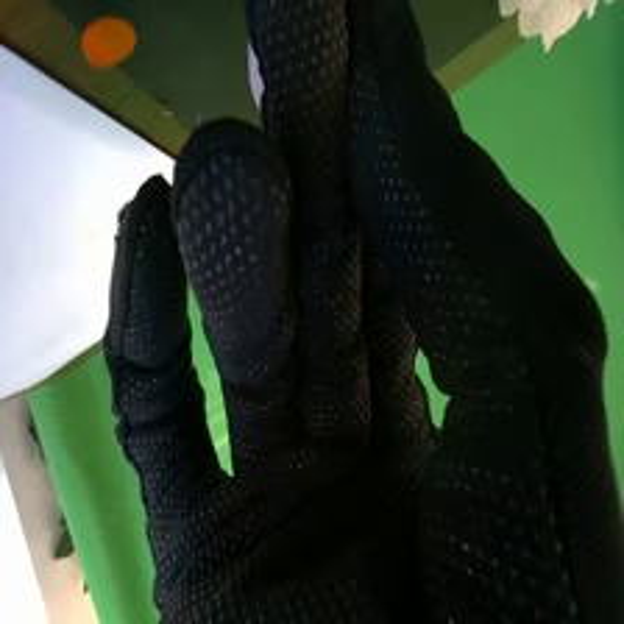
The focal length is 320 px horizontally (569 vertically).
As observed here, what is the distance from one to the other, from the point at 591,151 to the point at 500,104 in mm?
237

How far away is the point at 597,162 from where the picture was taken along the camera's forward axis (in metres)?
0.77

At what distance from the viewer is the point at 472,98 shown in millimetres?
756

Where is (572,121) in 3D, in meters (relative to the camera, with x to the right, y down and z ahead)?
(0.633, -0.261, 0.767)

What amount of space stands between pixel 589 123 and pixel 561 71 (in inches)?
3.92

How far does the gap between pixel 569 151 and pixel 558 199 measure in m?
0.07

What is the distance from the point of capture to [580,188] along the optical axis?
2.564ft

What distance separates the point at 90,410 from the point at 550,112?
49.76 inches

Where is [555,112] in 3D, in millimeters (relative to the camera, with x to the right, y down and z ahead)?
(593, -273, 768)

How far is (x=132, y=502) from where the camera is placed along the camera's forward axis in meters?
0.89

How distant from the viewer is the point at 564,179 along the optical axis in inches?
30.59

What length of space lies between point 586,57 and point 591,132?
0.333ft

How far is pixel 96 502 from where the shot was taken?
86.7 centimetres

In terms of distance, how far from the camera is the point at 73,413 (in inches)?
32.61

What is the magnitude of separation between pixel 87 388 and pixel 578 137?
1308mm

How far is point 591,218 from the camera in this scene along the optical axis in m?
0.79

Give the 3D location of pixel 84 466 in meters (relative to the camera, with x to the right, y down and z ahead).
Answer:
(-0.627, 0.241, 0.850)

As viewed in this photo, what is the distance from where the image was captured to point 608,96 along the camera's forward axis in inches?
29.62
